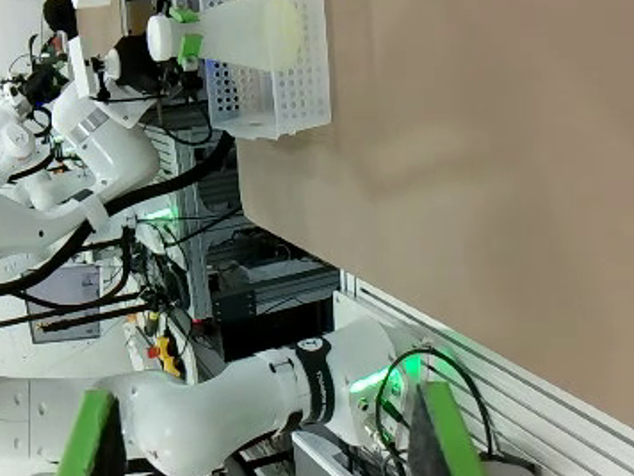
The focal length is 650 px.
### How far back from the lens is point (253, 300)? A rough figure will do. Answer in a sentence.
The distance from the camera to point (253, 300) is 81 inches.

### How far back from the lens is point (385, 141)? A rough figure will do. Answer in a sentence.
The distance from the camera to point (385, 141) is 25 inches.

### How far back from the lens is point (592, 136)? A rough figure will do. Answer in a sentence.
The distance from the camera to point (592, 136) is 17 inches.

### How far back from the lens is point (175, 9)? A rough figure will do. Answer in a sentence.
The distance from the camera to point (175, 9) is 28 inches.

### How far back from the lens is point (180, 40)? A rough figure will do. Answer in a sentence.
The distance from the camera to point (180, 40) is 28 inches.

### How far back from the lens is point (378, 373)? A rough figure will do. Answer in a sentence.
The distance from the camera to point (378, 373) is 35 inches.

